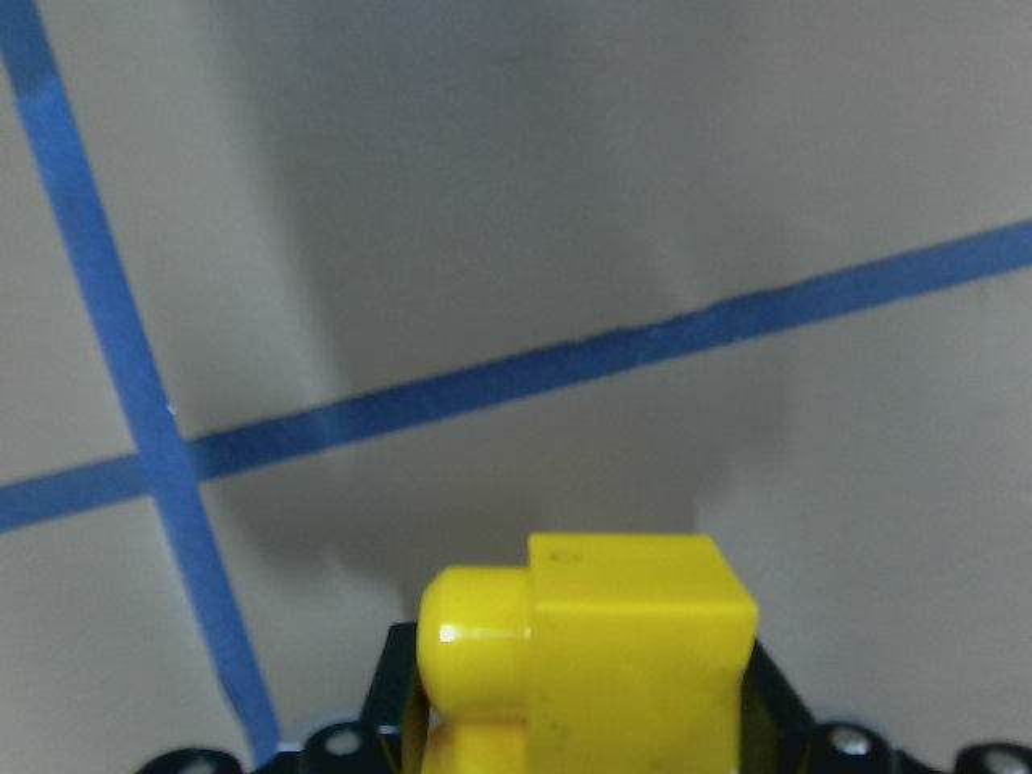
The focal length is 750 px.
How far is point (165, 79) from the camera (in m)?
0.159
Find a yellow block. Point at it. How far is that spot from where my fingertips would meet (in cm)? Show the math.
Where the fingertips would meet: at (578, 658), depth: about 16.0 cm
Yellow block: at (597, 657), depth: about 13.0 cm
Ahead = object depth - fingertip depth = 13.0 - 16.0 = -3.0 cm
Right of the fingertips: about 0.1 cm
Down from the fingertips: about -1.1 cm
Straight-line distance = sqrt(ahead^2 + right^2 + down^2) = sqrt((-3.0)^2 + 0.1^2 + (-1.1)^2) = 3.2 cm
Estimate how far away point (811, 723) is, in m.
0.114
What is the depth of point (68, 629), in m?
0.176
